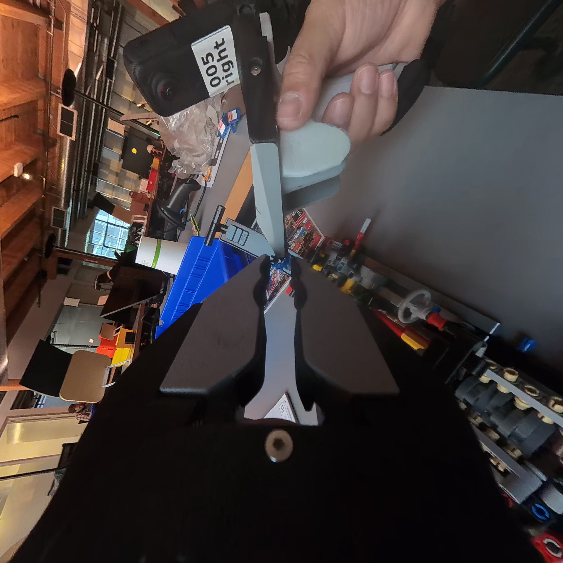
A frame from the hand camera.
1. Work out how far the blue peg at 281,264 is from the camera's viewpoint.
From the lens, the blue peg at 281,264 is about 0.155 m away.
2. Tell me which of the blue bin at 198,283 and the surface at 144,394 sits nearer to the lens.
Of the blue bin at 198,283 and the surface at 144,394, nearest the camera position is the surface at 144,394.
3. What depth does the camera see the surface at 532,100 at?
The depth of the surface at 532,100 is 0.152 m.
